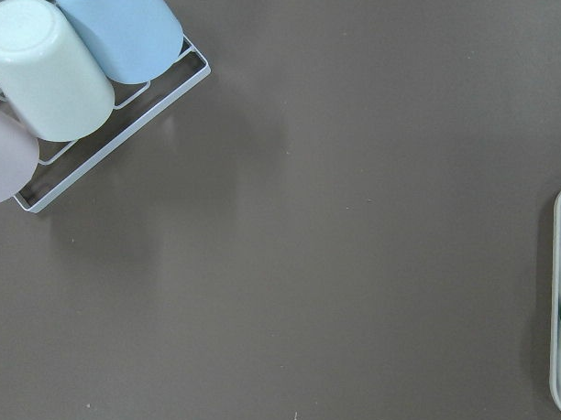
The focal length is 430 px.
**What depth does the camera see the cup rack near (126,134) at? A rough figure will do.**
42 cm

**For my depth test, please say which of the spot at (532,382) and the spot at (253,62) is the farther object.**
the spot at (253,62)

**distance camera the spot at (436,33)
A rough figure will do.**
43 cm

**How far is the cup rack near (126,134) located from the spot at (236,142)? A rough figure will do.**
11 cm

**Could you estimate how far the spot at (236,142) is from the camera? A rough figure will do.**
42 cm

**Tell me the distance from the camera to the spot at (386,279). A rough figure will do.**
39 cm

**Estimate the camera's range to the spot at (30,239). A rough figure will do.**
41 cm

